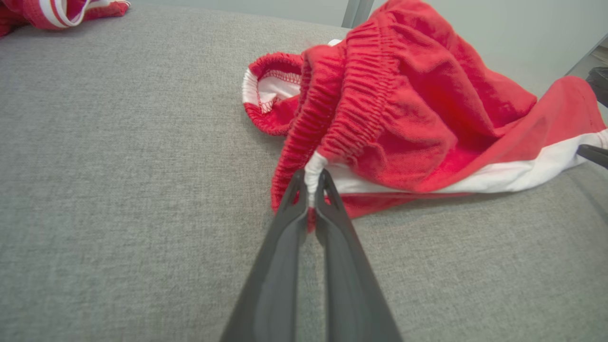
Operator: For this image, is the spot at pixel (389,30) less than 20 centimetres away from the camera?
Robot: yes
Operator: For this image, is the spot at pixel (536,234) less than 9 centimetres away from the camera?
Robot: no
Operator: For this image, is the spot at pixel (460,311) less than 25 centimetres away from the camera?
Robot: yes
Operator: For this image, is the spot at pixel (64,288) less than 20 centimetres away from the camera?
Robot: yes
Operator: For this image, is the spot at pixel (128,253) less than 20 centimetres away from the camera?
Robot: yes
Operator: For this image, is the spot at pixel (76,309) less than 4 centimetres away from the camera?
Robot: no
